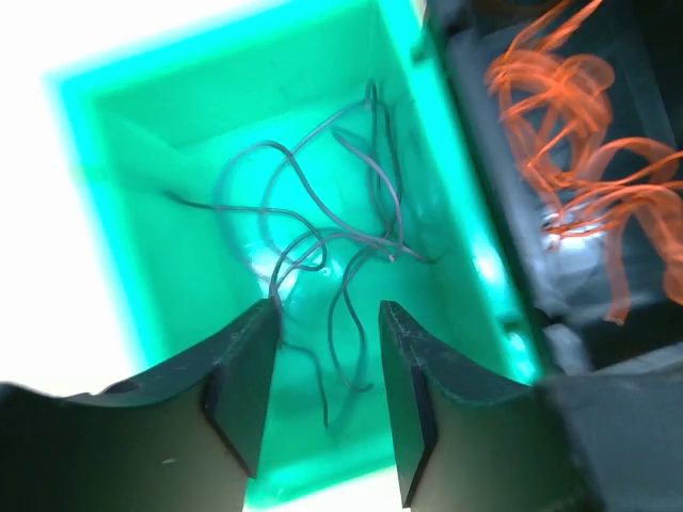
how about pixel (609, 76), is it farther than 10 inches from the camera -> No.
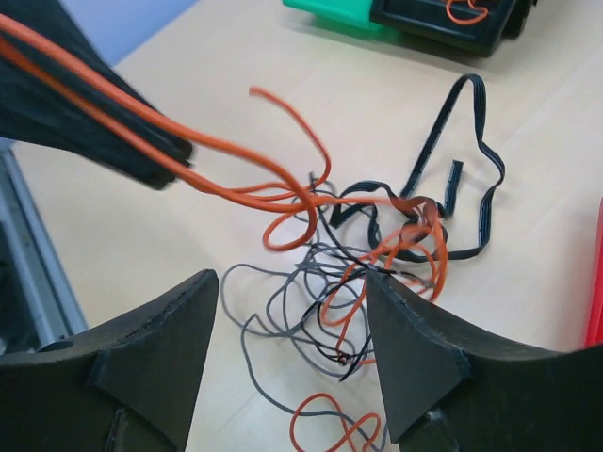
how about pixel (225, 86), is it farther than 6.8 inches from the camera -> Yes.
